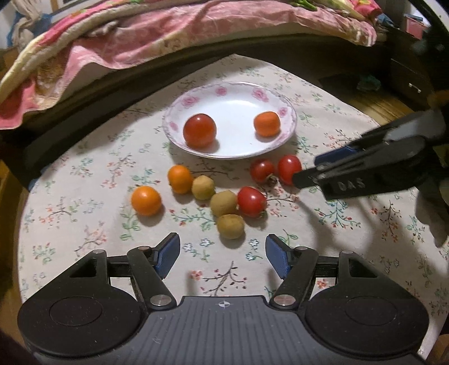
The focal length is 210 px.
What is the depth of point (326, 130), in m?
0.291
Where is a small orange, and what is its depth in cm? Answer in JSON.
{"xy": [180, 176], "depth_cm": 22.1}
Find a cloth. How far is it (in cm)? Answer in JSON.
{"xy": [78, 210], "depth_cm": 22.6}
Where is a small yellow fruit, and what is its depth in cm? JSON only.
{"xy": [203, 186], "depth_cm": 22.1}
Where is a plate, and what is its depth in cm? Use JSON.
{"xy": [233, 104], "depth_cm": 32.0}
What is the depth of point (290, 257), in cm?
9.8
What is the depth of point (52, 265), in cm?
17.9
